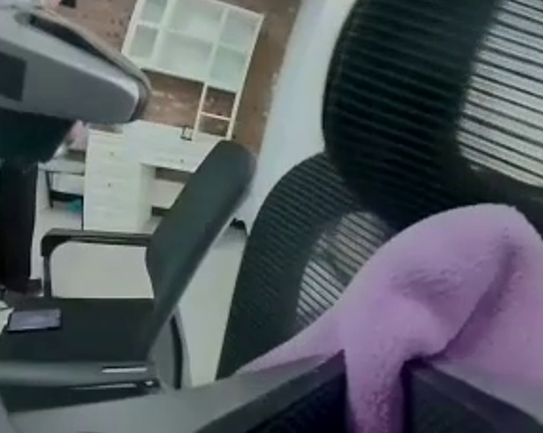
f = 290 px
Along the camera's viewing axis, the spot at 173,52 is 2.26 metres out.
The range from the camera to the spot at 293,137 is 1.77 metres.
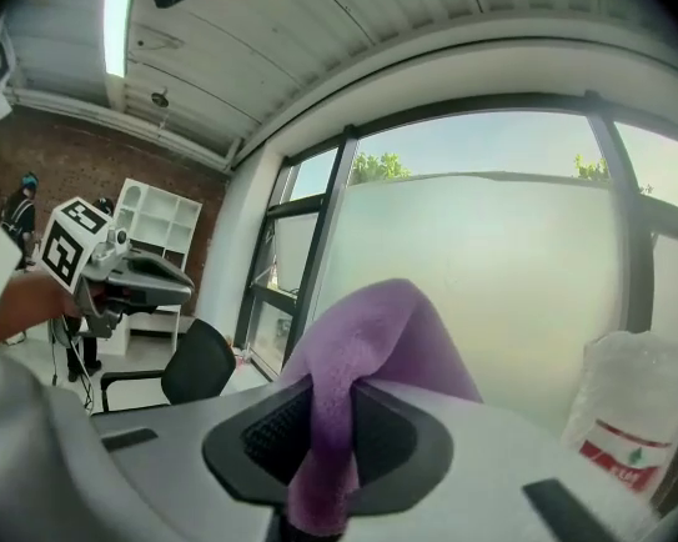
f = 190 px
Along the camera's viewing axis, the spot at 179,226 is 1.94 metres out.
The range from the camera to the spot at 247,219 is 1.81 metres.
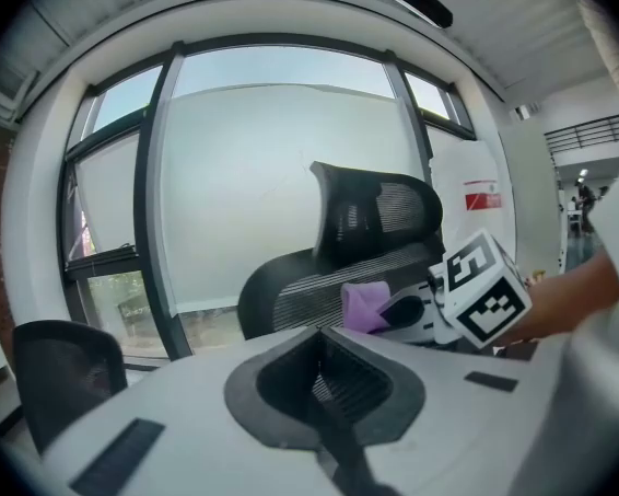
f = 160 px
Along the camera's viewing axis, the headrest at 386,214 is 0.33 metres out.
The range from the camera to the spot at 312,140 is 0.83 metres.
